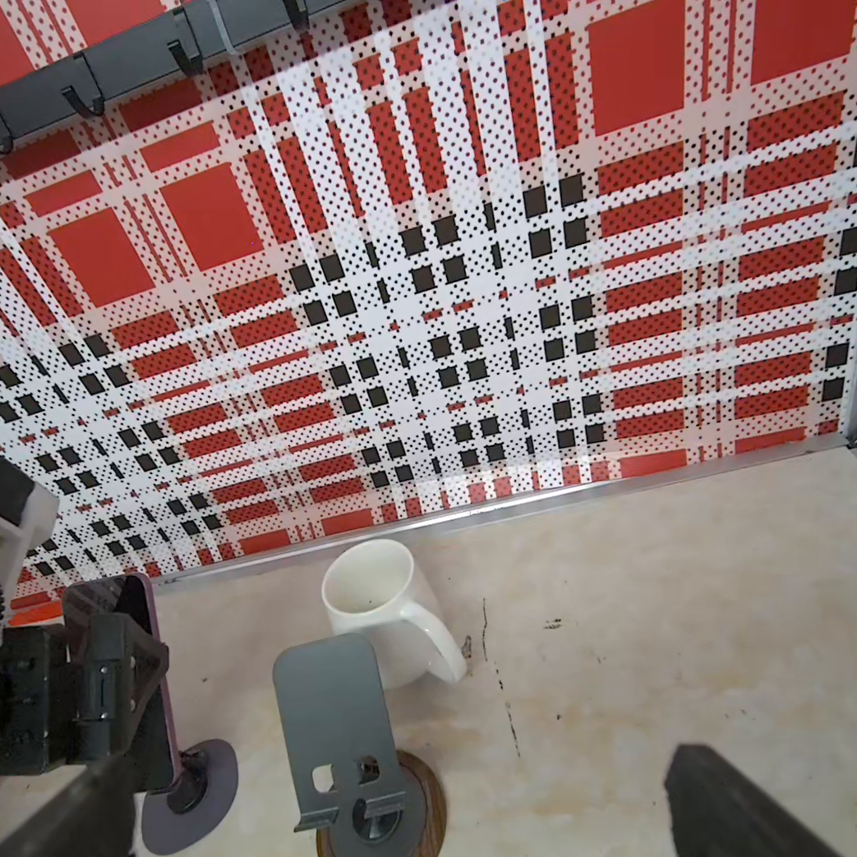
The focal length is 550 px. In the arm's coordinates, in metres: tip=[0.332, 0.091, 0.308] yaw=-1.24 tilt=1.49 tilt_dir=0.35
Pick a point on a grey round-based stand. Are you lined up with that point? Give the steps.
Grey round-based stand: at (170, 830)
Going straight down, the gripper lands: below the picture
Error right in the picture ~ -0.271 m
Error up in the picture ~ 0.183 m
Picture right, in the arm's axes = (cos(yaw), sin(yaw)) = (cos(-1.24), sin(-1.24)) = (0.325, -0.946)
Picture up, in the arm's axes = (-sin(yaw), cos(yaw)) = (0.946, 0.325)
Move = error right * picture right + error up * picture up = -0.271 * (0.325, -0.946) + 0.183 * (0.946, 0.325) = (0.085, 0.316) m
New position = tip + move = (0.332, 0.091) + (0.085, 0.316) = (0.417, 0.407) m
Distance to move = sqrt(0.085**2 + 0.316**2) = 0.327 m
Lined up (within 0.02 m)? 0.327 >= 0.02, so no
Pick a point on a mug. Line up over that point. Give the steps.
Mug: at (416, 642)
Going straight down, the gripper lands: below the picture
Error right in the picture ~ -0.053 m
Error up in the picture ~ 0.258 m
Picture right, in the arm's axes = (cos(yaw), sin(yaw)) = (cos(-1.24), sin(-1.24)) = (0.325, -0.946)
Picture up, in the arm's axes = (-sin(yaw), cos(yaw)) = (0.946, 0.325)
Move = error right * picture right + error up * picture up = -0.053 * (0.325, -0.946) + 0.258 * (0.946, 0.325) = (0.227, 0.134) m
New position = tip + move = (0.332, 0.091) + (0.227, 0.134) = (0.559, 0.225) m
Distance to move = sqrt(0.227**2 + 0.134**2) = 0.264 m
Lined up already (within 0.02 m)? 0.264 >= 0.02, so no
